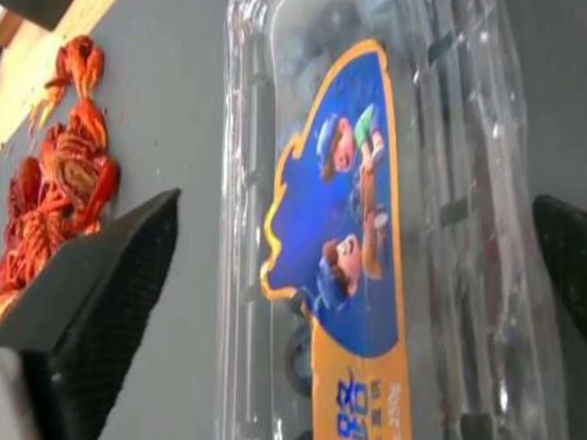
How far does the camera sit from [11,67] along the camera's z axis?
0.63m

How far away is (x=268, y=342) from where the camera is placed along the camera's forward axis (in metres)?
0.19

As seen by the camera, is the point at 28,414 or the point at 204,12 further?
the point at 204,12

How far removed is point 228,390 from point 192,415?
2.5cm

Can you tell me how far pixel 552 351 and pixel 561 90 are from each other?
0.06 meters

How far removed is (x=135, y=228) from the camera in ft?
0.32

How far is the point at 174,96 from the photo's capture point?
0.29m

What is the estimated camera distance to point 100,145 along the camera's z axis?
33.6 centimetres

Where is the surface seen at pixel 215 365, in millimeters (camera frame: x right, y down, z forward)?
(-36, 51, 207)

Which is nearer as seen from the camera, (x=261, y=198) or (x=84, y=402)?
(x=84, y=402)

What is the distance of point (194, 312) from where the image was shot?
226 millimetres

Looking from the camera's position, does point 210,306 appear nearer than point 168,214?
No

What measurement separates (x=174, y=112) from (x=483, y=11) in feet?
0.67

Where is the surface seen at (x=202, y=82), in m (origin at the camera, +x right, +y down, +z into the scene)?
(-0.057, -0.065, 0.272)

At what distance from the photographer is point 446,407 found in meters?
0.13

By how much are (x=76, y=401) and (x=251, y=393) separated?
0.391 feet

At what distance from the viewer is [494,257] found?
129 mm

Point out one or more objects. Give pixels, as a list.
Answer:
- lid (351, 219)
